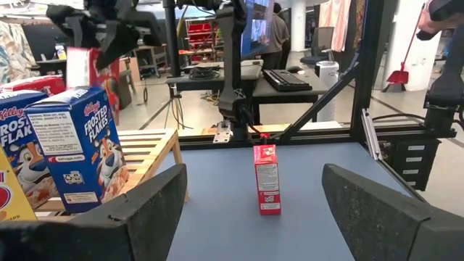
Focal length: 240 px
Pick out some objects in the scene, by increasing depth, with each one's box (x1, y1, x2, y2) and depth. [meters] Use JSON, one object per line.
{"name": "blue cereal box", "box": [26, 88, 128, 213], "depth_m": 0.211}
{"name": "blue cereal box", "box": [0, 90, 58, 208], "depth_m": 0.245}
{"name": "wooden slatted rack", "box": [35, 129, 183, 221], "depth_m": 0.383}
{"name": "small red box", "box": [254, 145, 281, 215], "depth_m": 0.411}
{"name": "black drawer unit", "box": [381, 139, 441, 191], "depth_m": 0.707}
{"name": "black keyboard", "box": [263, 70, 312, 91], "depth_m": 1.165}
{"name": "black computer mouse", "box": [287, 66, 304, 73], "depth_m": 1.468}
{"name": "computer monitor", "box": [22, 24, 67, 61], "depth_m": 3.505}
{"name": "red dustpan", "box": [382, 12, 422, 92], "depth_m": 3.541}
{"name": "black office chair", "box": [300, 27, 334, 66], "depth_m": 4.798}

